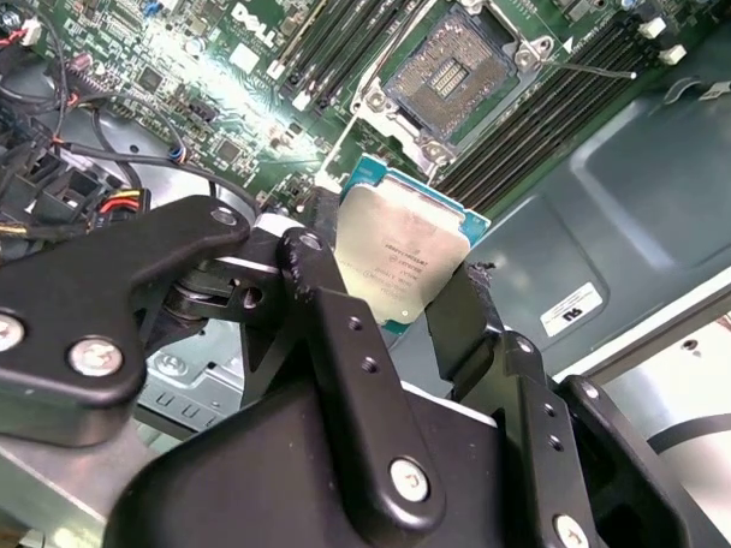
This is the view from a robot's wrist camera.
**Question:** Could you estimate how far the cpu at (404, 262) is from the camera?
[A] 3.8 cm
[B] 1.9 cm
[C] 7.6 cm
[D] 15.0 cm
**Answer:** [D] 15.0 cm

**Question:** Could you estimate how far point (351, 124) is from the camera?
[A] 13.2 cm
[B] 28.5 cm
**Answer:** [B] 28.5 cm

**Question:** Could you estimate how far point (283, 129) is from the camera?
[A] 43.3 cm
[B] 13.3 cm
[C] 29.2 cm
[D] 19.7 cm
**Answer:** [C] 29.2 cm

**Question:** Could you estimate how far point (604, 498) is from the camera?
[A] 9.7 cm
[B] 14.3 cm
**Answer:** [A] 9.7 cm

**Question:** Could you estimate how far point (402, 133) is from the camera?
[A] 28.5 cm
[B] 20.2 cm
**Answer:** [A] 28.5 cm

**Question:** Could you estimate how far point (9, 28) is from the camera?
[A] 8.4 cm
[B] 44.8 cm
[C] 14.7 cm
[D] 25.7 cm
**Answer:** [D] 25.7 cm

